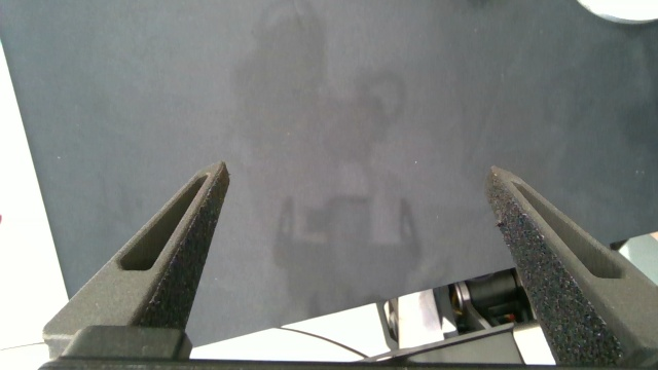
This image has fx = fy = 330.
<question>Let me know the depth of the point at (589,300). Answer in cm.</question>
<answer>7.3 centimeters</answer>
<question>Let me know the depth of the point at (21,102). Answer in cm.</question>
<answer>31.6 centimeters</answer>
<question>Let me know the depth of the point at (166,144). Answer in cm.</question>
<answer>31.4 centimeters</answer>
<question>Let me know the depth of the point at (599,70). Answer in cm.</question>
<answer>30.8 centimeters</answer>
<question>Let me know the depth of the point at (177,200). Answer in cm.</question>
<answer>9.8 centimeters</answer>
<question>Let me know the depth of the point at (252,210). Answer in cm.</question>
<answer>31.3 centimeters</answer>
